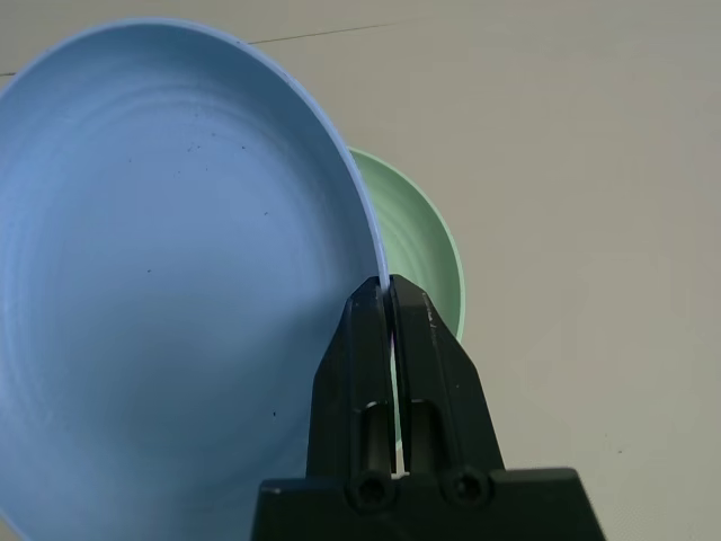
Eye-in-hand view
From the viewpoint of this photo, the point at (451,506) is 0.060 m away.
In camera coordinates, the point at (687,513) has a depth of 0.175 m.
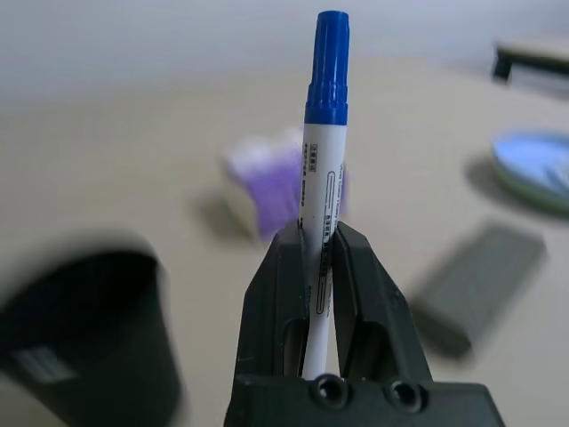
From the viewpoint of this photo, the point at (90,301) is 0.184 m away.
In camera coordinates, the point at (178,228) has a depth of 0.385 m.
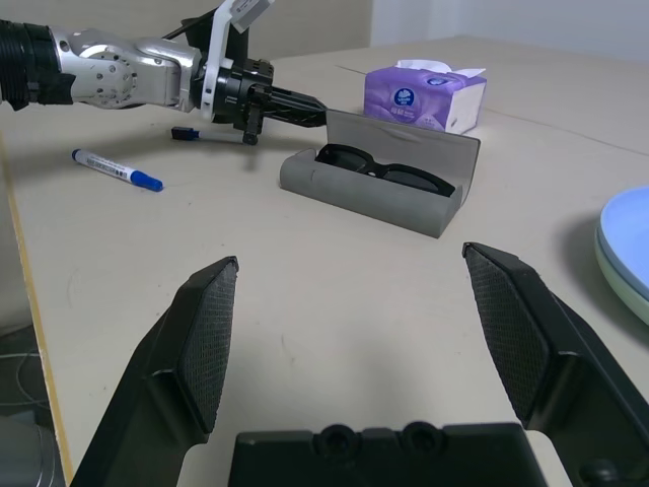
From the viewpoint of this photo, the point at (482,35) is 1.187 m away.
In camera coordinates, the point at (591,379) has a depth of 0.074 m.
